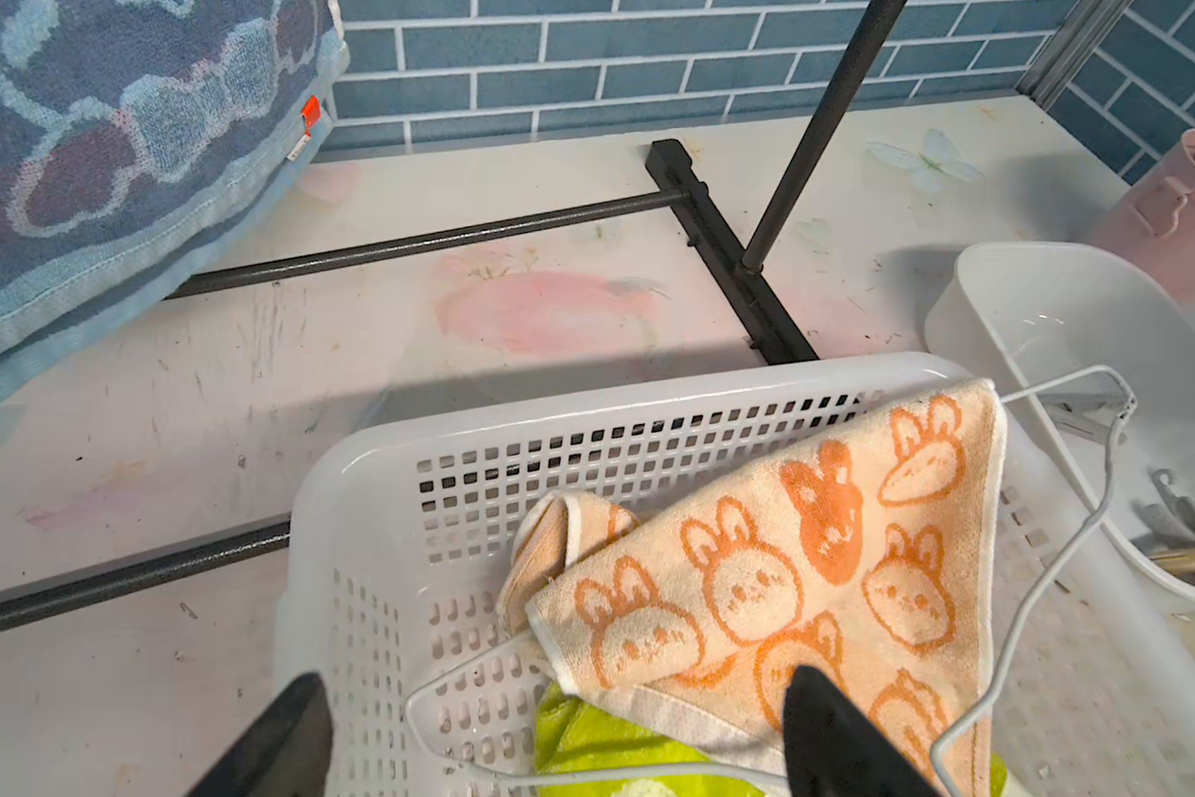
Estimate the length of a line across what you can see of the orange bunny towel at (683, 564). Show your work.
Actual size ≈ 23.2 cm
Edges: (516, 555), (989, 583)
Size in the image = sqrt((989 - 516)^2 + (583 - 555)^2) = 474 px
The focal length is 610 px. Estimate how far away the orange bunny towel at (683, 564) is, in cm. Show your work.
Distance from the camera = focal length * actual size / size in the image = 610 * 23.2 / 474 = 29.9 cm
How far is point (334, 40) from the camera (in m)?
0.317
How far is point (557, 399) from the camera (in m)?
0.287
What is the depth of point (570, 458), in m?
0.303
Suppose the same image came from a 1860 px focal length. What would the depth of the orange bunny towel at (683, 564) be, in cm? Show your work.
Distance from the camera = focal length * actual size / size in the image = 1860 * 23.2 / 474 = 91.0 cm
